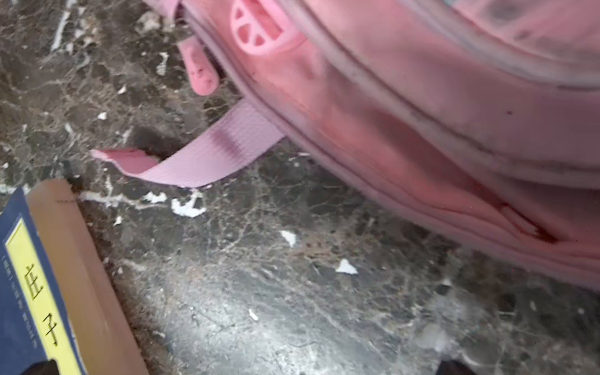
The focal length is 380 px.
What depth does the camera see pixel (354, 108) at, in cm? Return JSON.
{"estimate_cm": 13.8}
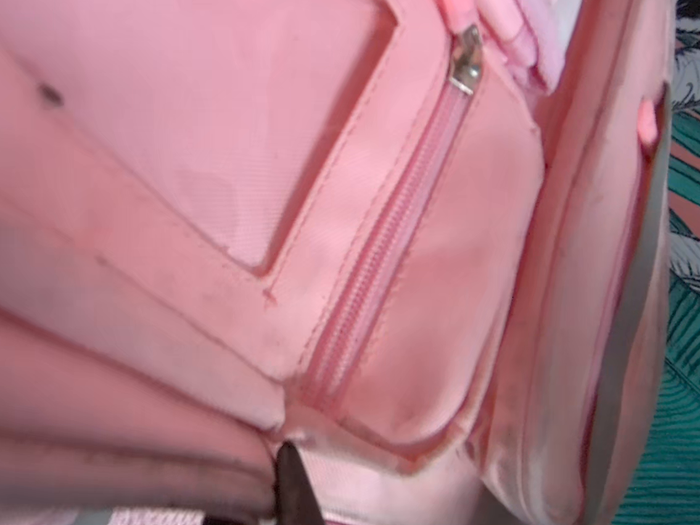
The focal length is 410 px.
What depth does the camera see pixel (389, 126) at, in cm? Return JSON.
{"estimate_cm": 10.8}
